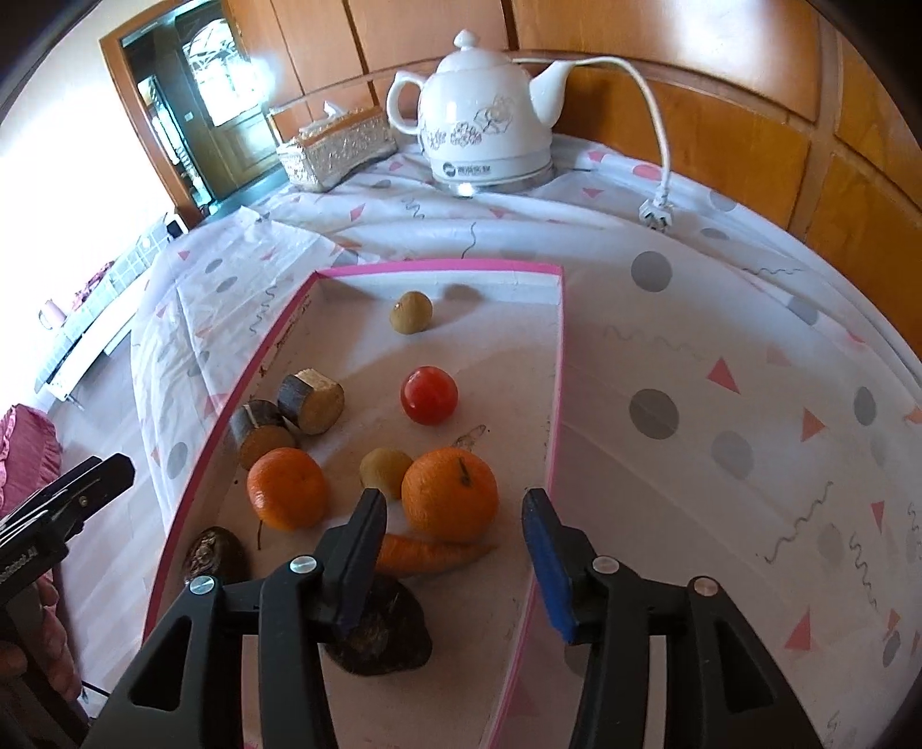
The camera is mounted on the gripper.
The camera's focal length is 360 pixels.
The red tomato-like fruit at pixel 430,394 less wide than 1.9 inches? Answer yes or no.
Yes
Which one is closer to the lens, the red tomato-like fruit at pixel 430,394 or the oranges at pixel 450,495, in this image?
The oranges
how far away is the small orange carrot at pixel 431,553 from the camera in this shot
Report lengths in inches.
5.5 inches
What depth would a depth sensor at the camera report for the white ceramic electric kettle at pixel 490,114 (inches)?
10.4 inches
